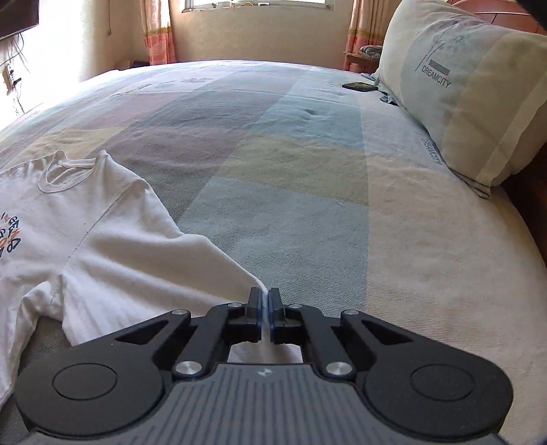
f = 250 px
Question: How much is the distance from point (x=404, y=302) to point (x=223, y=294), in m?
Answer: 0.137 m

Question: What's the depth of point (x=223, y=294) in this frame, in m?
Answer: 0.170 m

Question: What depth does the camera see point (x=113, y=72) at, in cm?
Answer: 126.0 cm

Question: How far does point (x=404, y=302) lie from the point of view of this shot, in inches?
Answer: 6.7 in

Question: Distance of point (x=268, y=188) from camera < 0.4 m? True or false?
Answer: true

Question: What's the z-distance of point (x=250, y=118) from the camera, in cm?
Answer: 40.1 cm

